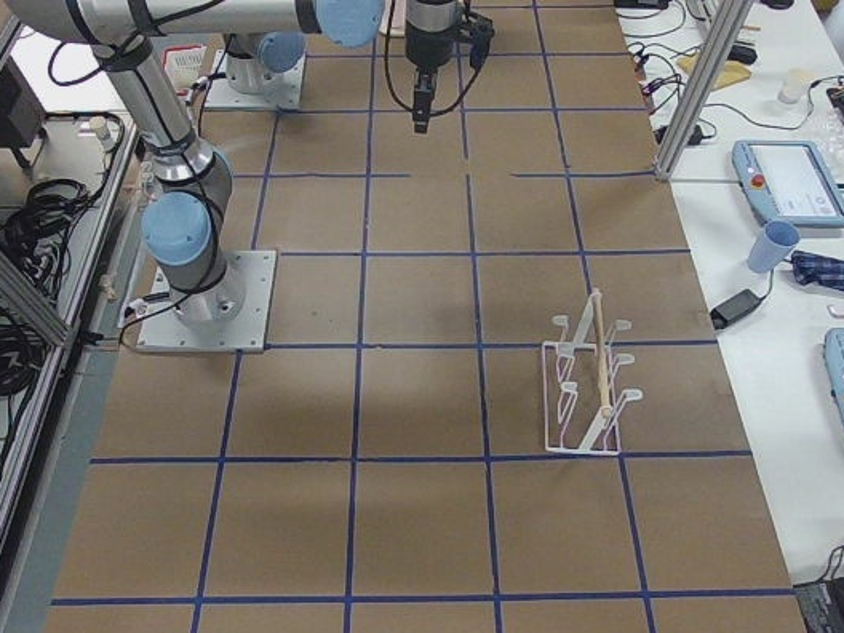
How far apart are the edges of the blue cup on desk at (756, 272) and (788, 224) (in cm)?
12.1
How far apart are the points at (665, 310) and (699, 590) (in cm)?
55.2
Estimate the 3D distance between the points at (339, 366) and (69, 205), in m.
1.764
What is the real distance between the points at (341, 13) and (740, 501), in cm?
96.3
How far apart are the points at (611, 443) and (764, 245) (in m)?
0.622
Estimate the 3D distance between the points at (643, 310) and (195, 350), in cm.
91.3
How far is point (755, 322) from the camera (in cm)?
129.7
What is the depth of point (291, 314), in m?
1.224
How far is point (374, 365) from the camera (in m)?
1.158
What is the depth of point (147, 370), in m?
1.154
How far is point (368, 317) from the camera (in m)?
1.216
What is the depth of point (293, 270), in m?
1.275
